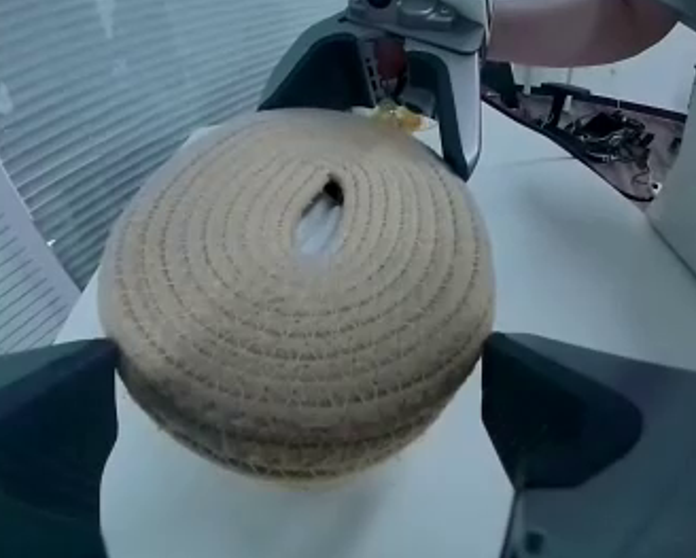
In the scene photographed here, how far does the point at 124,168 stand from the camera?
459 millimetres

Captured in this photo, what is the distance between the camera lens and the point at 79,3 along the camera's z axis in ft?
0.827

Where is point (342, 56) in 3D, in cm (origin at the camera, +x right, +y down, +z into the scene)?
(-0.1, -17.6, 21.4)

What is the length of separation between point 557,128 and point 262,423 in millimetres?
1518

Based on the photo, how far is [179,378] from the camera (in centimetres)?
9.2

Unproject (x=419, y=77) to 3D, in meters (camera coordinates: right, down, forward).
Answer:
(0.059, -0.151, 0.211)

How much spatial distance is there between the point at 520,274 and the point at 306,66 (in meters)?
0.244

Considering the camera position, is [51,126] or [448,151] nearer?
[448,151]

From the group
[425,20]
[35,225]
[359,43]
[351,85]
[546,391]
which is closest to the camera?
[546,391]

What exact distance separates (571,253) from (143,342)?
324mm

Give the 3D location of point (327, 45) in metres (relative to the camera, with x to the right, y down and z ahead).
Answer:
(-0.012, -0.175, 0.198)

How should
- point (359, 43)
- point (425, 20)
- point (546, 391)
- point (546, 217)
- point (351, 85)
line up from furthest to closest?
point (546, 217), point (351, 85), point (359, 43), point (425, 20), point (546, 391)

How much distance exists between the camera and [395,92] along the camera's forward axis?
252 mm

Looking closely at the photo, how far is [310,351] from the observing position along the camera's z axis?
0.100 meters

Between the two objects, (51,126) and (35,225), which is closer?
(51,126)

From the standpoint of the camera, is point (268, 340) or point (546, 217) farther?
point (546, 217)

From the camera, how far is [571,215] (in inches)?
11.94

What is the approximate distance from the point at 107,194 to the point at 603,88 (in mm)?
3562

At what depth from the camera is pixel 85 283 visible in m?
0.493

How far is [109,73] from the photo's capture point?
35.3 centimetres

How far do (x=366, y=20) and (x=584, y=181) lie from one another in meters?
0.331

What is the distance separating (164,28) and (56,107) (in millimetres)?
236

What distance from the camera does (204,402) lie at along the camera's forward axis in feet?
0.301
